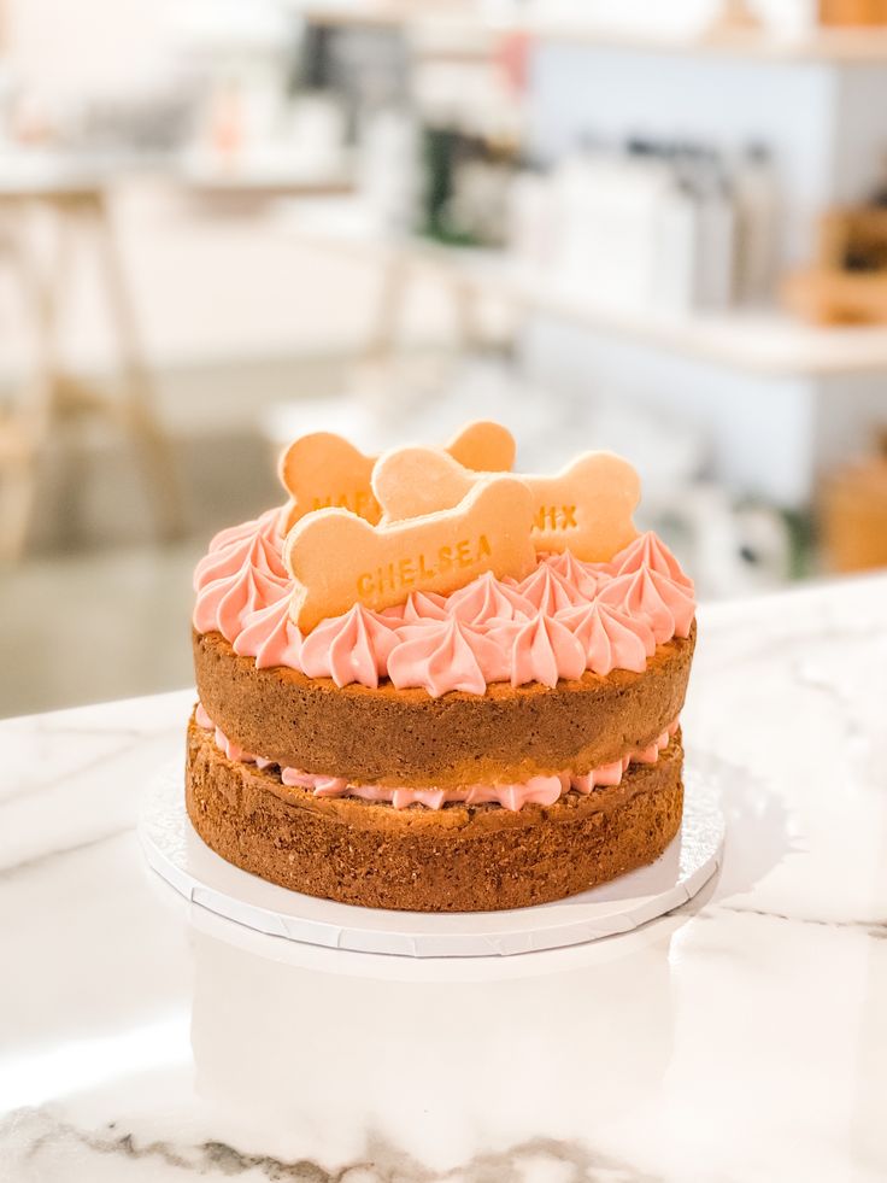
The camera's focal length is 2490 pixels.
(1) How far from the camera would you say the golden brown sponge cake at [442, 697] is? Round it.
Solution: Looks like 73 centimeters.
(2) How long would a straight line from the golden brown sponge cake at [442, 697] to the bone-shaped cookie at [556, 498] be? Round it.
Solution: Estimated: 10 centimeters.
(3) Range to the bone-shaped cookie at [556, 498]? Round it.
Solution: Maybe 81 centimeters.
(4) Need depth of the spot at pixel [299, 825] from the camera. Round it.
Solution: Roughly 75 centimeters from the viewpoint.
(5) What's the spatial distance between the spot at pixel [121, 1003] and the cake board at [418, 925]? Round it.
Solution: 9 centimeters or so.
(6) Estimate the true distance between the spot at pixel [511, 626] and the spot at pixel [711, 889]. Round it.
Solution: roughly 11 centimeters
